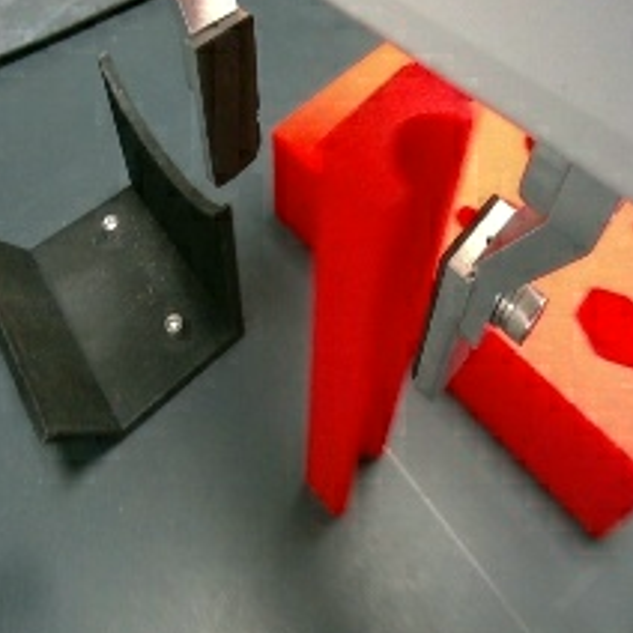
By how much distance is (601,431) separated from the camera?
192 millimetres

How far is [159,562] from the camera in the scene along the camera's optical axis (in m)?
0.206

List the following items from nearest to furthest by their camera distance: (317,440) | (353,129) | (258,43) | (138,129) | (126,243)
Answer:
(353,129) → (317,440) → (138,129) → (126,243) → (258,43)

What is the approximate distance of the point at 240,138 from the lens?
7.69 inches

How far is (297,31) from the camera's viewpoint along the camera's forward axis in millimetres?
414

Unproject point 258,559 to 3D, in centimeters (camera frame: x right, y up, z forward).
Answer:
(-2.7, -8.4, 20.9)

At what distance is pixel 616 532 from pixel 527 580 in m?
0.051

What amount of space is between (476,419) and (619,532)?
0.246 feet

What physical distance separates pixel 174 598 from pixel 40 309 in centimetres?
13.8

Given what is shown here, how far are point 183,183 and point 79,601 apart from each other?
153 mm

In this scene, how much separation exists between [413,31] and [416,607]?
18.3cm

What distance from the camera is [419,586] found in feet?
0.680

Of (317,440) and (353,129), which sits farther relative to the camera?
(317,440)

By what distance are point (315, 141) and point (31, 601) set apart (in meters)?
0.221

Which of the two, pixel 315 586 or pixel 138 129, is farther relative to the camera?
pixel 138 129

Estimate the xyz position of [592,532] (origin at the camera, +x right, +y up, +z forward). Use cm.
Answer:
(13.1, -7.7, 22.0)

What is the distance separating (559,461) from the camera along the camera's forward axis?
0.216 meters

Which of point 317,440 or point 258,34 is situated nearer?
point 317,440

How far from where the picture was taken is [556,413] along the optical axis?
20.5cm

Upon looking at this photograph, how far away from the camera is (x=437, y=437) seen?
0.241m

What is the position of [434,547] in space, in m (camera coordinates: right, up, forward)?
(0.055, -0.081, 0.216)

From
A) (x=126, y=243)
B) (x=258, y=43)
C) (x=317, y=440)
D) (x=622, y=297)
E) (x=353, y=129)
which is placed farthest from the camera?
(x=258, y=43)

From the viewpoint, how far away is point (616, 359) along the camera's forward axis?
0.699 ft
